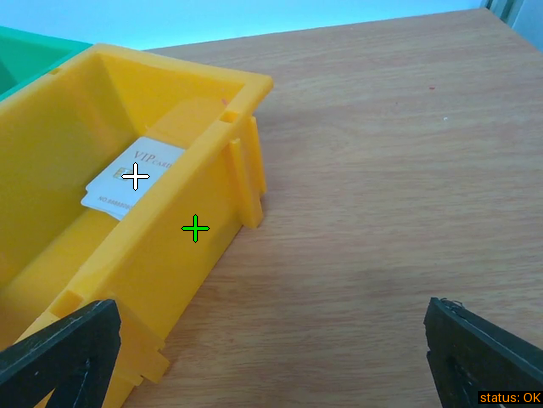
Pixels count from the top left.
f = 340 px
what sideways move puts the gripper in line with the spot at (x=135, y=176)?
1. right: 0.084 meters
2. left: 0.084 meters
2
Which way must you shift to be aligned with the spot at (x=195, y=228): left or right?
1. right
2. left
2
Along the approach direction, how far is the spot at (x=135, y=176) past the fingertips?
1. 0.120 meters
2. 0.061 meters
1
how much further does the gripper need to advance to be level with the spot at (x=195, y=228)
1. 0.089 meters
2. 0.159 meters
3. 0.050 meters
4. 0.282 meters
3
